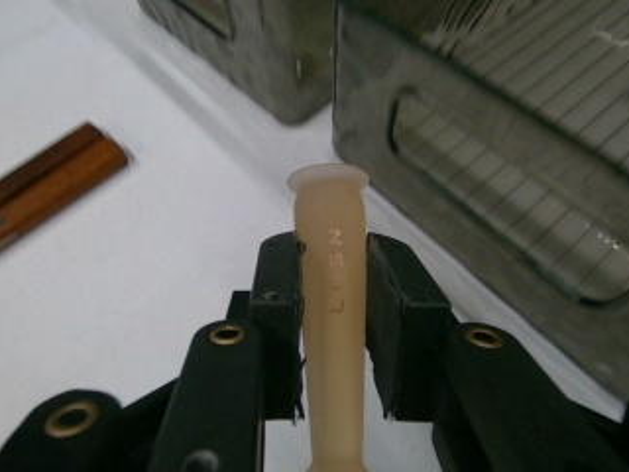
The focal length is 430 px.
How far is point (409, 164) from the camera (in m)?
0.151
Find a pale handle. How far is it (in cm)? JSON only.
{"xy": [337, 209], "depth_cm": 8.8}
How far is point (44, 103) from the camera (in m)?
0.235
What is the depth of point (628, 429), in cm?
5.5
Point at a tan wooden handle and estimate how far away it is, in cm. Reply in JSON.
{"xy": [97, 162], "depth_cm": 19.7}
